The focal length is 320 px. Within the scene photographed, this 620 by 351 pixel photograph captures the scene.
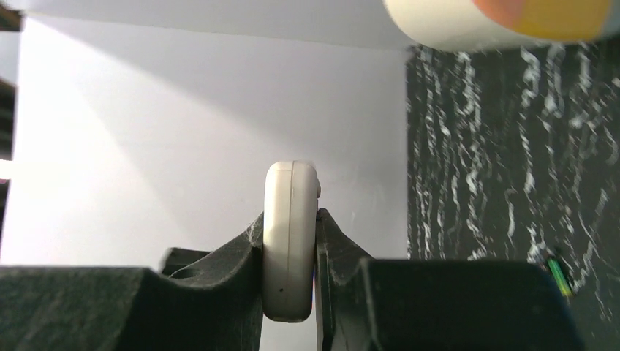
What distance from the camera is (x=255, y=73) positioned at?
80.8cm

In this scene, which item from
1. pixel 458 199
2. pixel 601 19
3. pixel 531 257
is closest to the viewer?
pixel 601 19

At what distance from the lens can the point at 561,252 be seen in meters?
0.398

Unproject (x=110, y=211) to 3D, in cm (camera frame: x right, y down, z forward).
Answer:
(-46.6, 7.7, 73.1)

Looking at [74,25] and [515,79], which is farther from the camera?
[74,25]

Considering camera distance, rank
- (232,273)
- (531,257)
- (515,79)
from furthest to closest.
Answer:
(515,79) → (531,257) → (232,273)

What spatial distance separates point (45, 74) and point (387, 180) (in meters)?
0.863

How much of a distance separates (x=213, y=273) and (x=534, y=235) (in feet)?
1.634

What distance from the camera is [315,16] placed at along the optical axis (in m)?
0.728

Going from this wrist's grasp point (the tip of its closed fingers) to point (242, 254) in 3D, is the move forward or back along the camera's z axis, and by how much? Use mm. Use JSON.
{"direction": "back", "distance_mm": 60}

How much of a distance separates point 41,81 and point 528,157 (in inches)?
39.24

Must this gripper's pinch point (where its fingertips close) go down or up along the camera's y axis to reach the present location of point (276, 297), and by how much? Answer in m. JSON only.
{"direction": "down", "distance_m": 0.021}

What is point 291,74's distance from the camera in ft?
2.701

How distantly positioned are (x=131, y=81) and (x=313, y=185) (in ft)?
2.681

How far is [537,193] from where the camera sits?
43.7 centimetres

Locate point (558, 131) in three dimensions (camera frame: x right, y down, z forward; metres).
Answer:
(0.323, -0.061, 0.408)

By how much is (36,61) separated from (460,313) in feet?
3.267

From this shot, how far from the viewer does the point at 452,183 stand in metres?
0.635

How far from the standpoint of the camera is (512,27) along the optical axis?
10.51 inches

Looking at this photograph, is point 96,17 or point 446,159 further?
point 96,17

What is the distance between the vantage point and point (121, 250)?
72.9 centimetres

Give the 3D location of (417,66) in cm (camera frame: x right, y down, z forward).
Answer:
(26.9, -28.4, 79.6)

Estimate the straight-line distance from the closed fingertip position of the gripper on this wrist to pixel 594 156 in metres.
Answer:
0.402

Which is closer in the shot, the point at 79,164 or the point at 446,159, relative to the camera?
the point at 446,159

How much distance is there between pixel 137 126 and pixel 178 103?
11.1cm

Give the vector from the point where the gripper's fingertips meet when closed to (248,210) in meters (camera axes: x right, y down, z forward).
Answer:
(-0.144, 0.062, 0.632)

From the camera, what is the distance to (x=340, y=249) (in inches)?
3.64
